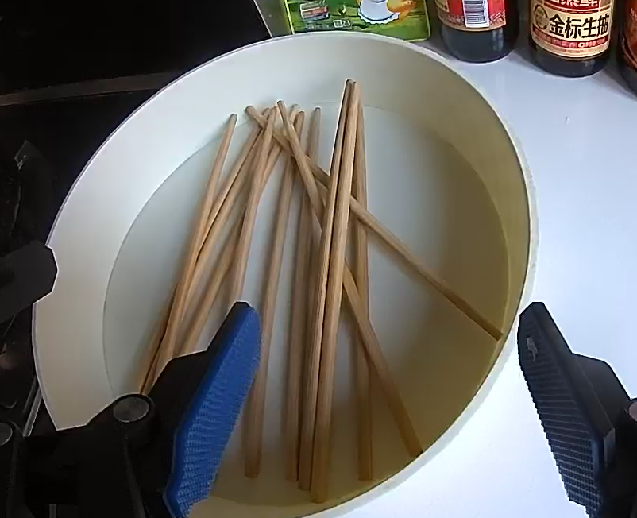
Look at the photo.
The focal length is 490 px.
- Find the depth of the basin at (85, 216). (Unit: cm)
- ~31.3 cm
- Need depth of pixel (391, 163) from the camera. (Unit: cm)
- ~29.5 cm
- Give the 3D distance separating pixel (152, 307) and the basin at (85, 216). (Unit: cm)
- ~8.0 cm
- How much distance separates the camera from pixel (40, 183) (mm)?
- ~388 mm
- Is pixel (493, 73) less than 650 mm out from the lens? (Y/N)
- Y
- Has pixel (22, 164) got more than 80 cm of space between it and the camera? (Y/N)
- N
